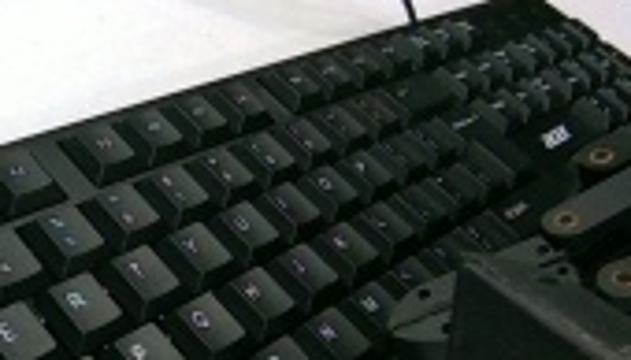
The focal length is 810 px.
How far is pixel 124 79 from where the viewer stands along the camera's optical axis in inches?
11.22

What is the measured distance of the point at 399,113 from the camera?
0.976 feet

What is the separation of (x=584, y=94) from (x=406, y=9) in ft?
0.274

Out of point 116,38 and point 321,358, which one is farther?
point 116,38

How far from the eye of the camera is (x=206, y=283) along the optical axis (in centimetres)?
20.1

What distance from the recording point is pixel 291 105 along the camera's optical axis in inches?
10.90

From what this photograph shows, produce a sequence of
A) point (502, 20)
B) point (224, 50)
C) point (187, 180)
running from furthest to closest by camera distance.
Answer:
point (502, 20) > point (224, 50) > point (187, 180)

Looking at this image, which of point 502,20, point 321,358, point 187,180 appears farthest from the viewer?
point 502,20

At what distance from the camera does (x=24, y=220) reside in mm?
188

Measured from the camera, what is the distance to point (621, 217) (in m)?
0.207

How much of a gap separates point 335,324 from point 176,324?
4.3 centimetres

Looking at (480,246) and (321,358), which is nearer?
(321,358)

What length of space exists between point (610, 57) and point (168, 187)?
267 millimetres

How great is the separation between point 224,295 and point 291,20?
0.193 m

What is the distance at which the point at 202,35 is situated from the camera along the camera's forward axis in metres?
0.327

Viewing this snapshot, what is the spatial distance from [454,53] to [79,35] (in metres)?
0.155

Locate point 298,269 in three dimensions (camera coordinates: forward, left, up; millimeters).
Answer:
(216, 5, -24)

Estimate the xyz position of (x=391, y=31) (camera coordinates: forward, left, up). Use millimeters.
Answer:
(350, -28, 60)

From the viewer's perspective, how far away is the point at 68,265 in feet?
0.598

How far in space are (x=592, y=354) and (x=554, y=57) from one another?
32.6cm

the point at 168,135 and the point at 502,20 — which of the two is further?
the point at 502,20

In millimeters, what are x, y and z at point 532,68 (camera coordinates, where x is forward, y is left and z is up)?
(371, -87, 45)

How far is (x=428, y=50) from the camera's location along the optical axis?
0.343 m
